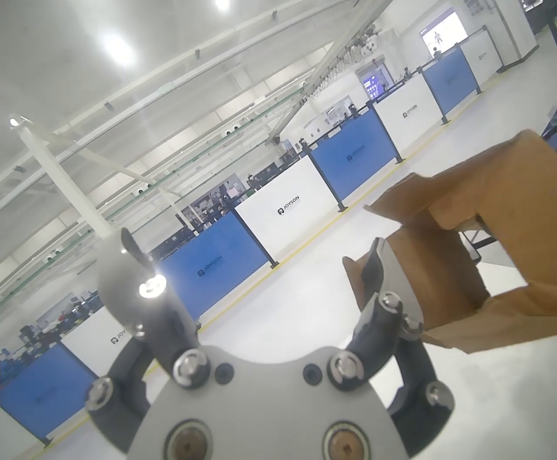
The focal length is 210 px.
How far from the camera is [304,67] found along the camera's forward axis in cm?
553.7

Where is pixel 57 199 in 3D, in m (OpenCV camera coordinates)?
(-4.387, -0.638, 4.035)

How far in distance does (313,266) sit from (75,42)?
4.307 metres

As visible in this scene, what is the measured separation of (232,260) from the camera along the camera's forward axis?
317.6 centimetres

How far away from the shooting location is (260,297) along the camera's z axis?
272.5 cm

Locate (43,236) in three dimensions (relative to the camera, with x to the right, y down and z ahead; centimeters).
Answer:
(-489.3, 13.0, 416.9)

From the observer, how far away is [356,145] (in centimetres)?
330.1

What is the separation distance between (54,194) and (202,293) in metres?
3.880

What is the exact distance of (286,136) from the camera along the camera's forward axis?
5.921m

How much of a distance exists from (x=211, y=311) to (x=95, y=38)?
13.851 ft

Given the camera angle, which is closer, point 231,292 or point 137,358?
point 137,358

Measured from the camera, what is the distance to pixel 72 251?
4184 mm

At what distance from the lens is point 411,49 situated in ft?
16.281

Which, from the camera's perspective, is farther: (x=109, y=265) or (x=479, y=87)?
(x=479, y=87)

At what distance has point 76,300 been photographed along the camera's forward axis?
400.0 cm

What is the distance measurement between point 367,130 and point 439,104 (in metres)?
1.658

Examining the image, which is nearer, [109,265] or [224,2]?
[109,265]

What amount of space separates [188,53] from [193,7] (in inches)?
25.82

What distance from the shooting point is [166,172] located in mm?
5424

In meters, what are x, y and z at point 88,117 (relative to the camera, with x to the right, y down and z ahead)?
(-3.100, -1.918, 3.348)

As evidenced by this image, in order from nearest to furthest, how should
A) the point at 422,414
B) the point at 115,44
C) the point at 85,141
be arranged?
the point at 422,414 → the point at 115,44 → the point at 85,141

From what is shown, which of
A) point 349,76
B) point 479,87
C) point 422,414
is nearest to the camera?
point 422,414

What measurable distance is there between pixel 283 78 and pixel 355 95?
2.057 metres
